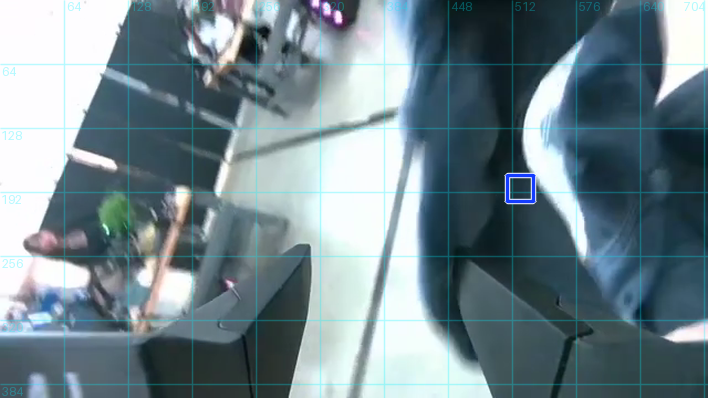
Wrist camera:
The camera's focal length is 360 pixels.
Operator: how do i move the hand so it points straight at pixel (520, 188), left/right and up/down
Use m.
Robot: right 0.045 m, then up 0.019 m
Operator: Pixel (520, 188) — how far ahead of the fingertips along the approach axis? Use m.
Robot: 0.019 m
